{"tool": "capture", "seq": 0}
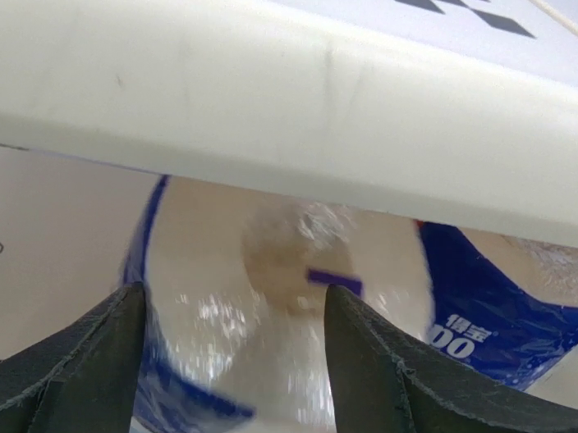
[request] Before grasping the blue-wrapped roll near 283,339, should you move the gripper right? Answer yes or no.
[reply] yes
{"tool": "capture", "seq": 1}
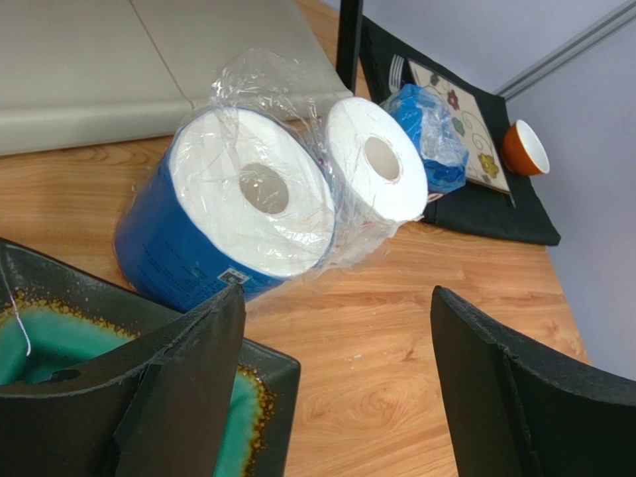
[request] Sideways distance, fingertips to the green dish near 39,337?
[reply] Approximately 16.1 cm to the left.
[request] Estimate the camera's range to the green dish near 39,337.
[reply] It's roughly 22.9 cm from the lens.
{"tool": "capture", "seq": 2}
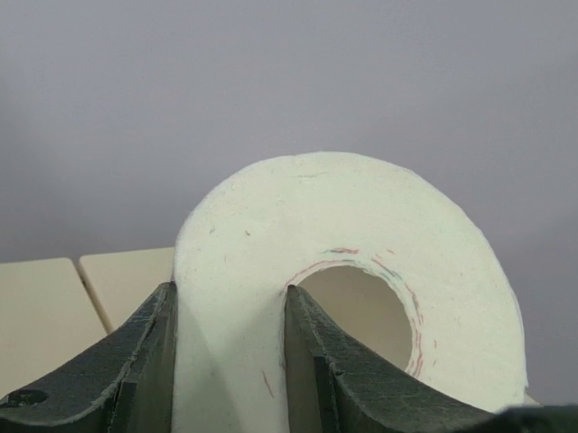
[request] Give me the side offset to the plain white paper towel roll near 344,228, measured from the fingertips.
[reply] For the plain white paper towel roll near 344,228: 3.0 cm to the right.
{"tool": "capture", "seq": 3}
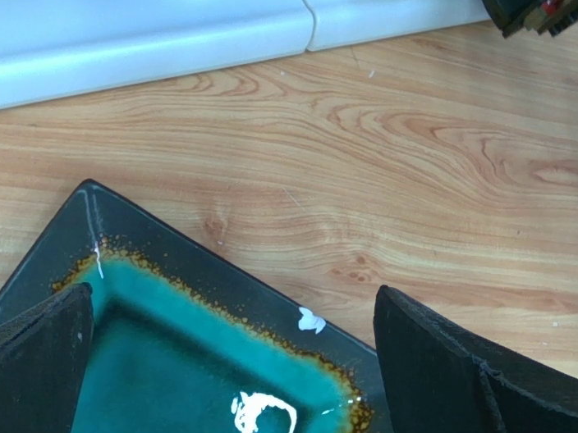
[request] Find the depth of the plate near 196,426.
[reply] I'd say 26.6 cm.
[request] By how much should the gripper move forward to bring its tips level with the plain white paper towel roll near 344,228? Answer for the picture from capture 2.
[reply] Close to 1.3 cm.
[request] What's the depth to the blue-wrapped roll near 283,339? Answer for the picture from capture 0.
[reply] The blue-wrapped roll near 283,339 sits about 14.5 cm away.
